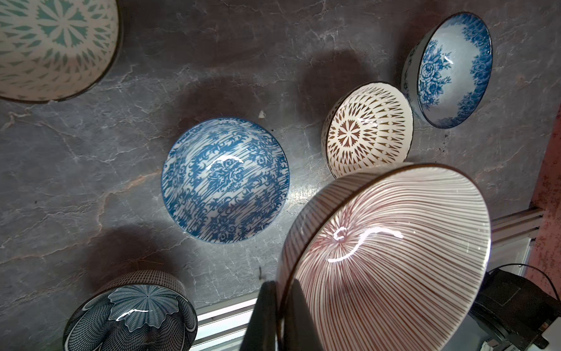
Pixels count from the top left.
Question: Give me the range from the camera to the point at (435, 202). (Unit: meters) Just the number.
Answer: 0.116

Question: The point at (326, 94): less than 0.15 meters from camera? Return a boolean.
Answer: false

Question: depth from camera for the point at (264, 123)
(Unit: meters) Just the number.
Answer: 0.252

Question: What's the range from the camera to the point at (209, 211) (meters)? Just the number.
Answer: 0.234

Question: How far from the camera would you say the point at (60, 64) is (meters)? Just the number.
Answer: 0.176

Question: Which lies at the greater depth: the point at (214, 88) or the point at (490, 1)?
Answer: point at (490, 1)

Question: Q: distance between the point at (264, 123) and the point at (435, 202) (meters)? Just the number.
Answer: 0.185

